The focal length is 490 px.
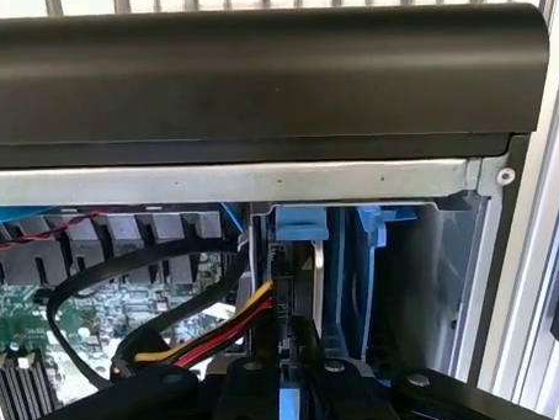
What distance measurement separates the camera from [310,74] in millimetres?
120

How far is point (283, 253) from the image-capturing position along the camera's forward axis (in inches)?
6.35

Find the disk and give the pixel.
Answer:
(296, 418)

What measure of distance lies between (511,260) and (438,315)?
19.1cm

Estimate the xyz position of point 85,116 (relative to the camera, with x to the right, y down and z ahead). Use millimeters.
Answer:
(-50, -24, 120)

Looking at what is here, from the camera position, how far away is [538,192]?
32.9cm

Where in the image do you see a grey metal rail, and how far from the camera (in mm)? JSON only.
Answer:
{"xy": [172, 180], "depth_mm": 130}

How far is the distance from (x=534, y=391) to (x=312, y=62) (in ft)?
1.28

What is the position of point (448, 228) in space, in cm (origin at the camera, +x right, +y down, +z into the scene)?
(6.2, 0.7, 18.2)

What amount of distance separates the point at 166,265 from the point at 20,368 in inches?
7.73

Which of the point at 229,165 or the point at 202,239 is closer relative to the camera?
the point at 229,165

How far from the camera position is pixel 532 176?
32.4 cm

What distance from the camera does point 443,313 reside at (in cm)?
18.6

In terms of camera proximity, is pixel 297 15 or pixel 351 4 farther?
pixel 351 4

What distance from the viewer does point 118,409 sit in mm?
88

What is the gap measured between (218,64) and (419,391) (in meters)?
0.09

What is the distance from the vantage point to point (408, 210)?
189 mm

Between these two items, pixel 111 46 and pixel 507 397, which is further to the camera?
pixel 507 397

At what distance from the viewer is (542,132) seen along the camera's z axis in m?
0.31

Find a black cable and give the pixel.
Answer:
(105,269)
